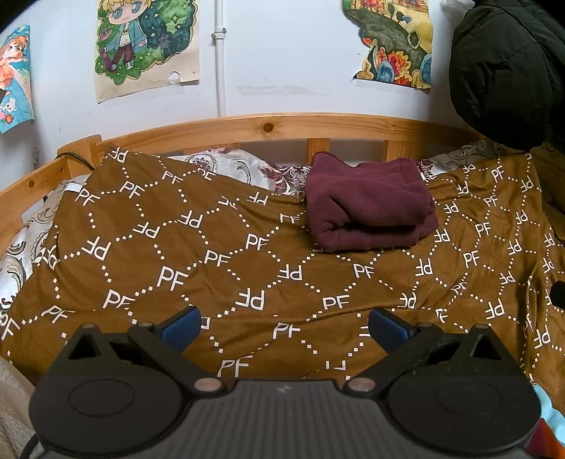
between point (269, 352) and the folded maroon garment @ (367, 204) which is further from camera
The folded maroon garment @ (367, 204)
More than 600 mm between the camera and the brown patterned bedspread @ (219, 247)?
No
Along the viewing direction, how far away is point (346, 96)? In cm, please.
55.4 cm
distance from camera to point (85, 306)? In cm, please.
22.7 cm
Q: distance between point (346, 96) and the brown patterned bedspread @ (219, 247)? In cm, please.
47.2 cm
